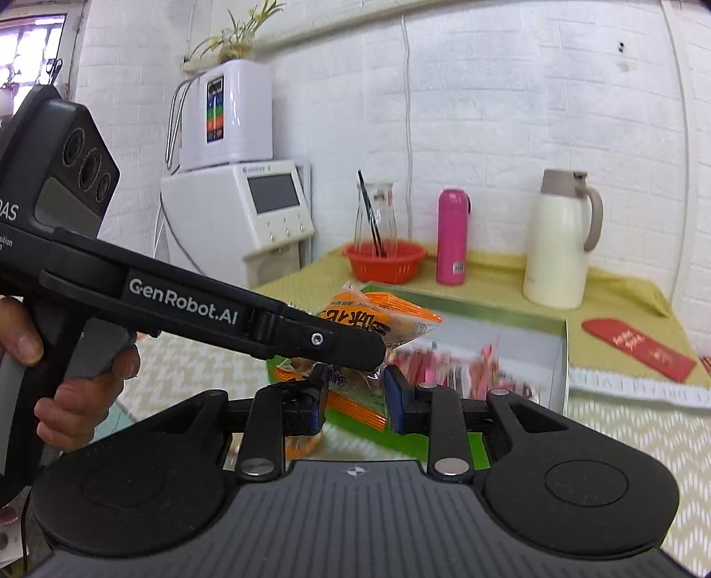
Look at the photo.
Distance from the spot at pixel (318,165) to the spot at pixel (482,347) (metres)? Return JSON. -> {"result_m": 0.68}
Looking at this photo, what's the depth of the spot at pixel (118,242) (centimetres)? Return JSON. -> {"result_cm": 87}
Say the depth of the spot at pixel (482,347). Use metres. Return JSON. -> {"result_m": 0.41}
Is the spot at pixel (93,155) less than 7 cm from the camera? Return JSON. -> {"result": false}
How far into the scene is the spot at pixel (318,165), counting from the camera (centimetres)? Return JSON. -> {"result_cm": 87}
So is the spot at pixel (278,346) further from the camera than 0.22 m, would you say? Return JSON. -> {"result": false}
